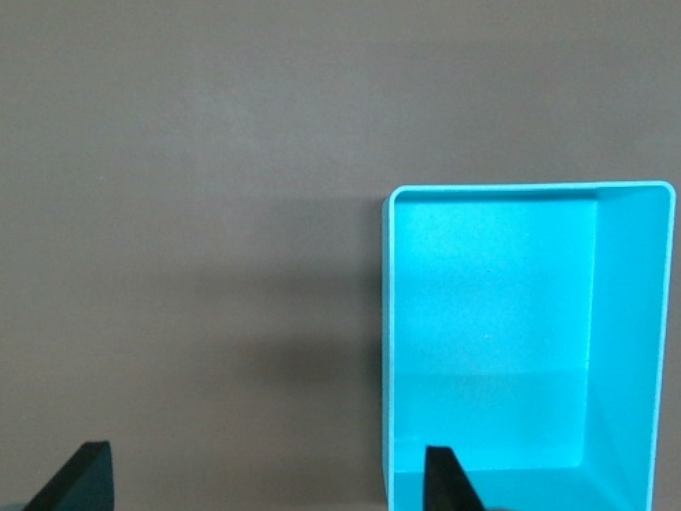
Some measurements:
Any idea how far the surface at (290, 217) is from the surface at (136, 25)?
Roughly 24.0 centimeters.

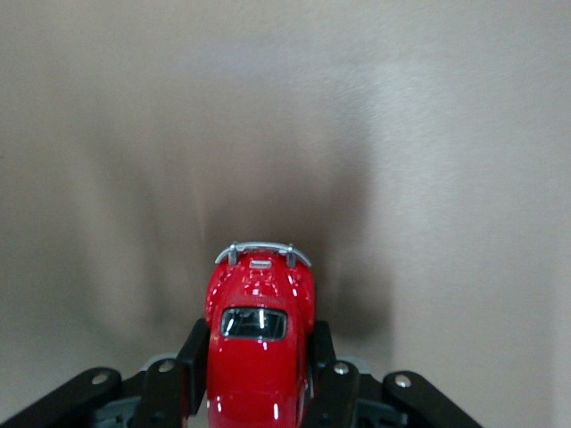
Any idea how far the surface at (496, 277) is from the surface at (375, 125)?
Roughly 8.5 centimeters.

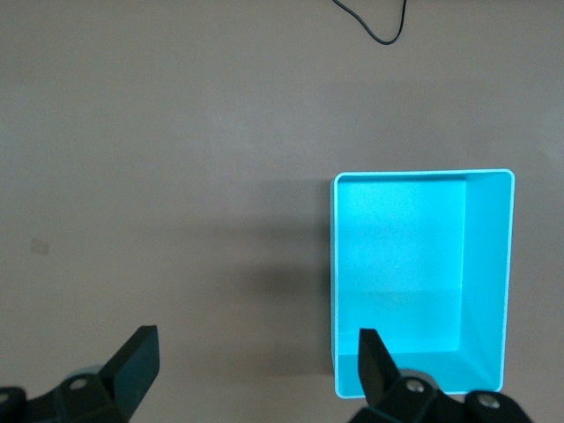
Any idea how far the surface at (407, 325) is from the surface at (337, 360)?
Roughly 14.5 centimeters.

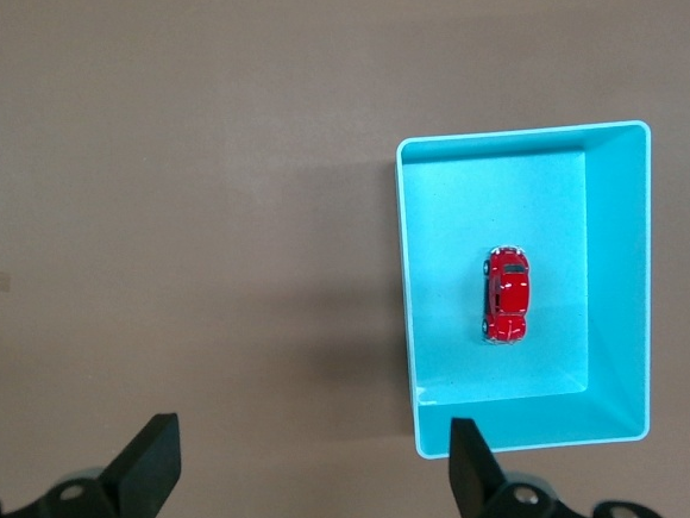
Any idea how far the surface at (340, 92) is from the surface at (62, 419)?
Roughly 51.6 centimeters.

